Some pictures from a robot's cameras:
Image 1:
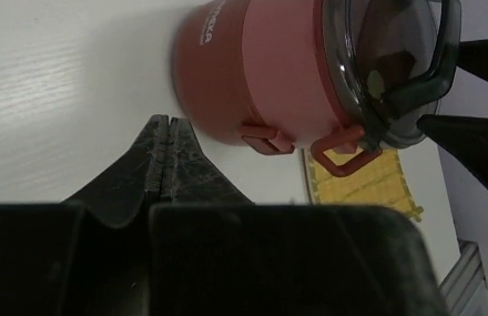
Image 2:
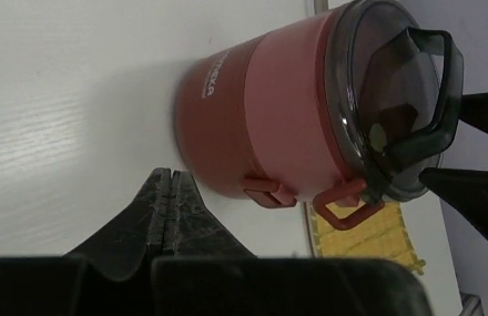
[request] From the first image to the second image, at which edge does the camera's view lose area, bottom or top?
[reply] Bottom.
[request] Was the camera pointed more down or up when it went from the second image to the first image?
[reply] Down.
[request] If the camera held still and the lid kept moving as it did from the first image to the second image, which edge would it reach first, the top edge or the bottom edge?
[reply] The bottom edge.
